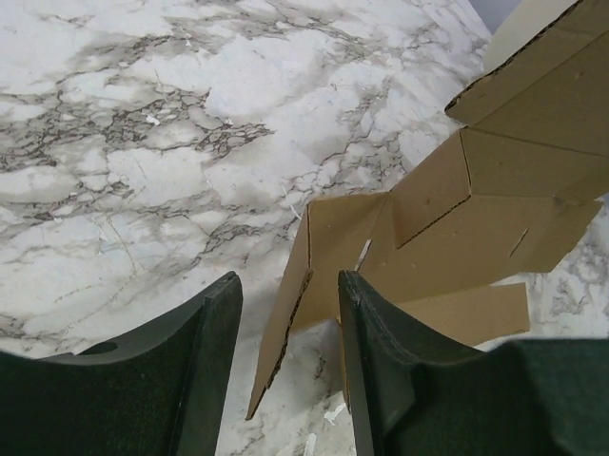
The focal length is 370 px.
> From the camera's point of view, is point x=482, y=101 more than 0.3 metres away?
no
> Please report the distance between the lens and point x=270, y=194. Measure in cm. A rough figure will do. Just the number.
27
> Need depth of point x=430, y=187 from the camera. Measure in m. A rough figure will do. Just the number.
0.16
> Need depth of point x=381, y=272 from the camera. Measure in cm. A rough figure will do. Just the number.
23
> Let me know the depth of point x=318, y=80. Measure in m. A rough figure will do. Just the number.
0.35
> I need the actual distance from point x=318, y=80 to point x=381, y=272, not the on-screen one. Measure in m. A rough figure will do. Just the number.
0.21
